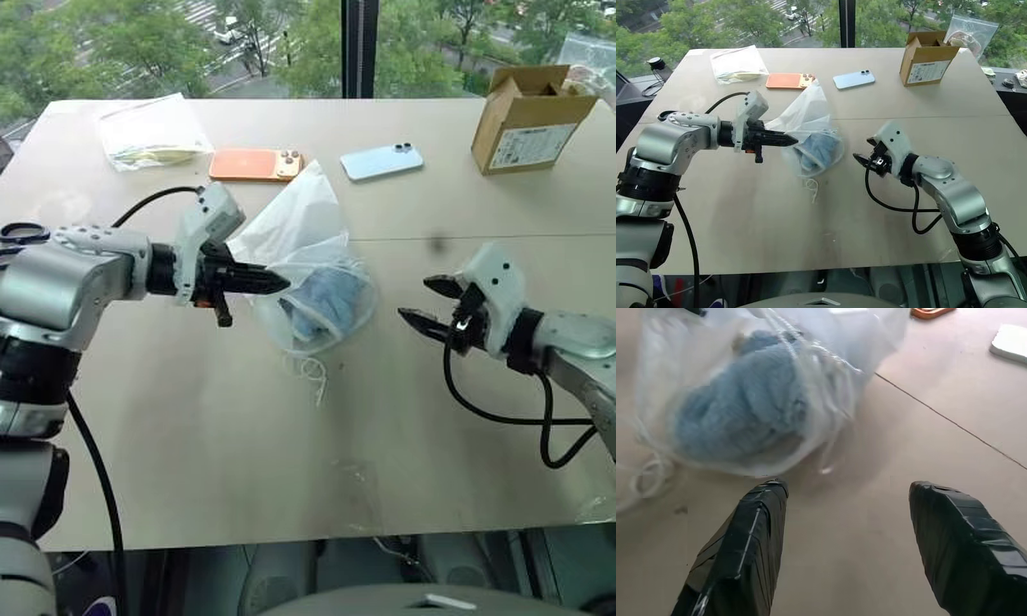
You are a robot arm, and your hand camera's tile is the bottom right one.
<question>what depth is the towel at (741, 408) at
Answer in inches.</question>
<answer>approx. 5.8 inches</answer>
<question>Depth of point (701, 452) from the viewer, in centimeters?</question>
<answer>approx. 15.7 centimeters</answer>
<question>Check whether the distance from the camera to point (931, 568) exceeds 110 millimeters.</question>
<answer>no</answer>
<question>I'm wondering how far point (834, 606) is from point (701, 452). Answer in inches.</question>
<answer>approx. 4.3 inches</answer>
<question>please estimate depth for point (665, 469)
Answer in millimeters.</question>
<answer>approx. 194 millimeters</answer>
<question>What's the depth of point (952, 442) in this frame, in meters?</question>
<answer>approx. 0.210 meters</answer>
